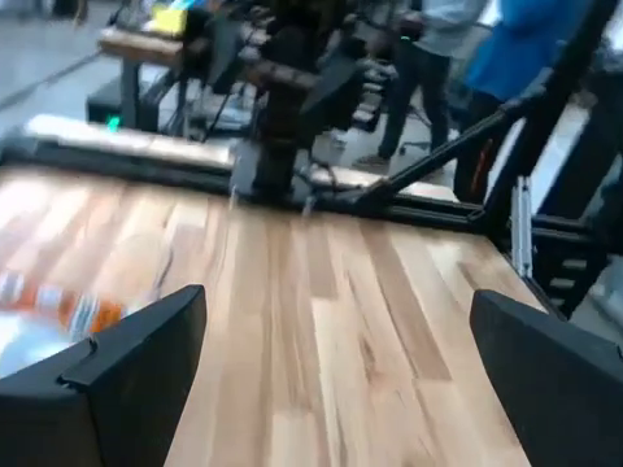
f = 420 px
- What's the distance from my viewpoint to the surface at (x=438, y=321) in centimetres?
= 49
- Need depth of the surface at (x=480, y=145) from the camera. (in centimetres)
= 62
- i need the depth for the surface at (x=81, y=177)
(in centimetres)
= 60
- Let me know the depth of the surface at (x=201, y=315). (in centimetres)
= 10
